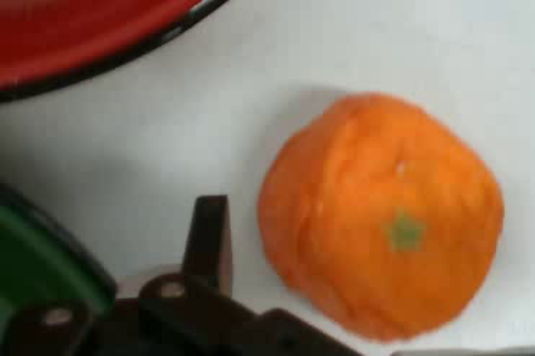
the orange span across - 2.5in
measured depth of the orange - 8.5in
